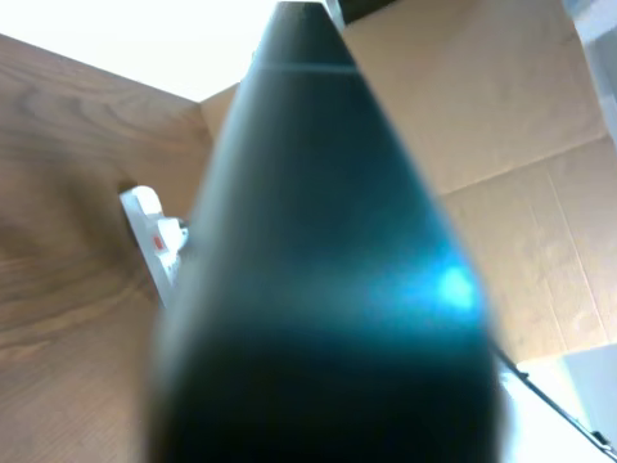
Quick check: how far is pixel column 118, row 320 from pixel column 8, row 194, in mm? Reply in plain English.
That's roughly 187 mm.
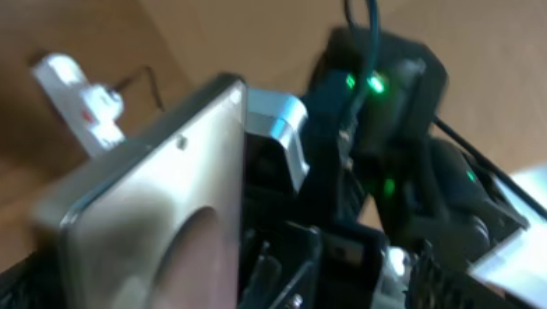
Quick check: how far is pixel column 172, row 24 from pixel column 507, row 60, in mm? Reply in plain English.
That's roughly 656 mm.
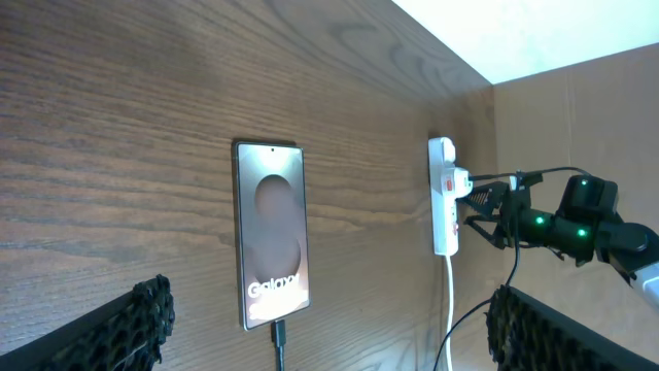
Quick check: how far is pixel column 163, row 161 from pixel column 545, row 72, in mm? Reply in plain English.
That's roughly 941 mm.
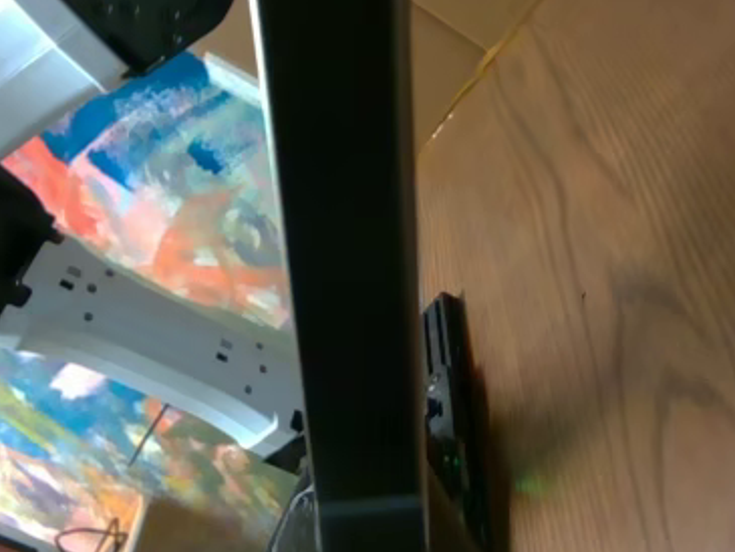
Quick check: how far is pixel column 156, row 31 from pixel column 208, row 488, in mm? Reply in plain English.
That's roughly 1505 mm.
